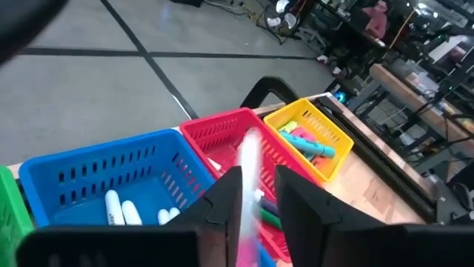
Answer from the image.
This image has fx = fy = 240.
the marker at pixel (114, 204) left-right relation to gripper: left
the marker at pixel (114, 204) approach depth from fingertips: 0.065m
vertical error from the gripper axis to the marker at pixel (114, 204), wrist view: down by 0.062m
